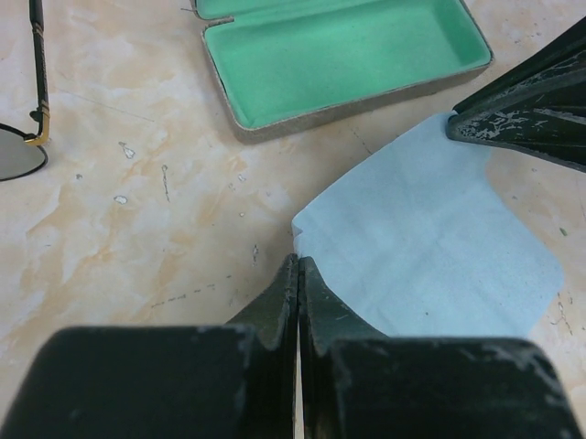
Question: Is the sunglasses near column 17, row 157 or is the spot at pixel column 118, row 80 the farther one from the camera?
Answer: Looks like the spot at pixel column 118, row 80.

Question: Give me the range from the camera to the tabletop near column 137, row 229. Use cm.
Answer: Estimated at 16.7 centimetres.

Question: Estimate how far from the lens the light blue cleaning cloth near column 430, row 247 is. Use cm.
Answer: Maybe 18.5 centimetres.

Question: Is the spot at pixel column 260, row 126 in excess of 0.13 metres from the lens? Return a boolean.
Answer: true

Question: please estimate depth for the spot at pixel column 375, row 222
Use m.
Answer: It's roughly 0.173 metres from the lens.

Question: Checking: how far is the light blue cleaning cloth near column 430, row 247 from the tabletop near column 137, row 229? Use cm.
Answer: Approximately 14.5 centimetres.

